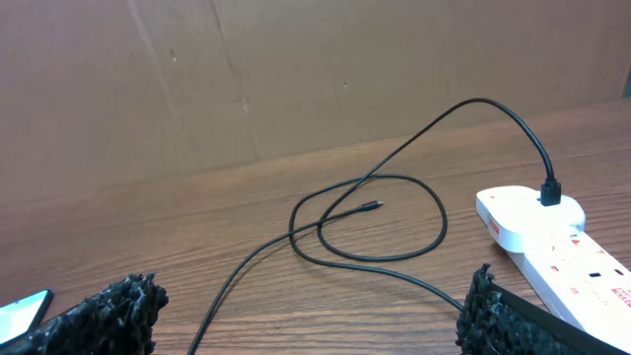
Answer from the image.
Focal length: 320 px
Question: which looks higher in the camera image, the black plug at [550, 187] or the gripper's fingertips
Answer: the black plug at [550, 187]

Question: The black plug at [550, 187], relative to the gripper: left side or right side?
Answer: right

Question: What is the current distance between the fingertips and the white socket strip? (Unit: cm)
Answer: 25.7

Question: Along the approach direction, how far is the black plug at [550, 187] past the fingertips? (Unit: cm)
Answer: 16.9

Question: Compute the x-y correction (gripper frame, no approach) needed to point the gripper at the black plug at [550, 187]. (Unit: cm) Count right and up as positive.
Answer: (20.0, -4.9)

